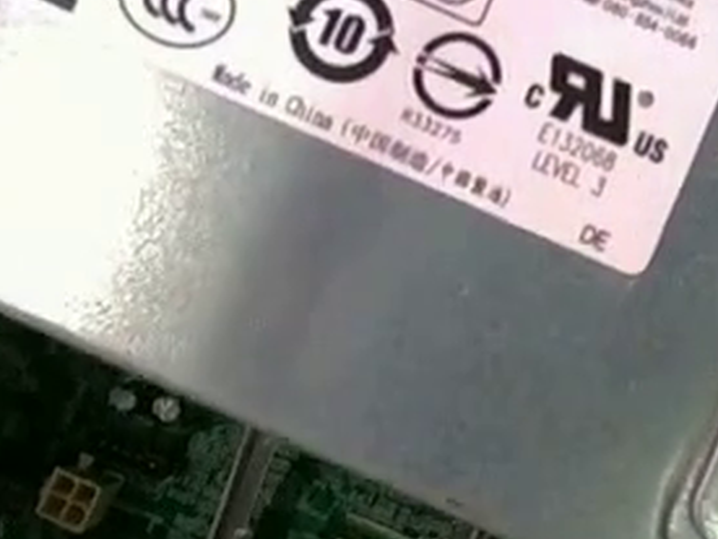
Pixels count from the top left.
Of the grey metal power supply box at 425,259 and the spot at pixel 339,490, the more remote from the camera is the spot at pixel 339,490.
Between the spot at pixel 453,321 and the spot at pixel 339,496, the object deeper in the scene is the spot at pixel 339,496.
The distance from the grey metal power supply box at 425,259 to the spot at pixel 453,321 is 0.5 cm.
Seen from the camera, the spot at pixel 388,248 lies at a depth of 6.9 cm.
